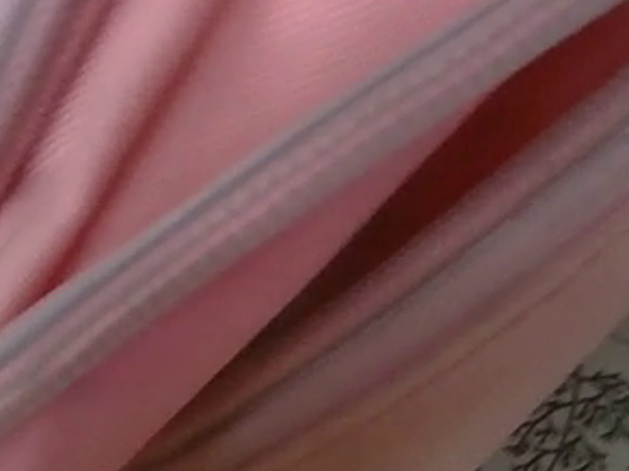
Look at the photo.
Input: does point [461, 361] sit further than 20 centimeters away from the lens
Return a boolean.
Output: false
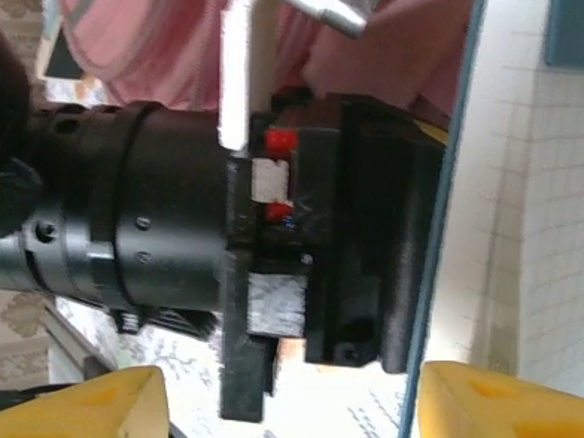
Input: does point [91, 55] sit further than 60 centimeters away from the lens
Return a boolean.
Output: false
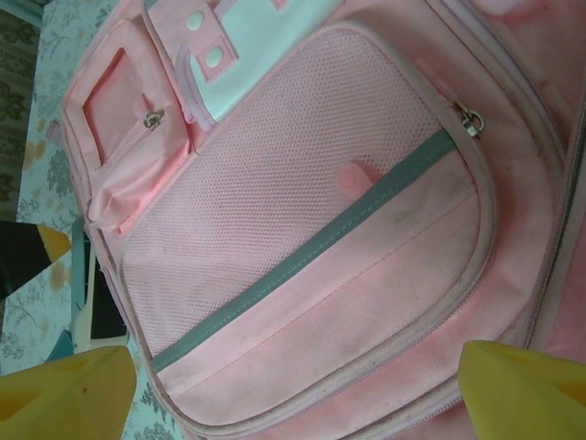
Input: does point [260, 3] sit further than 10 centimeters away from the lens
Return a boolean.
Output: true
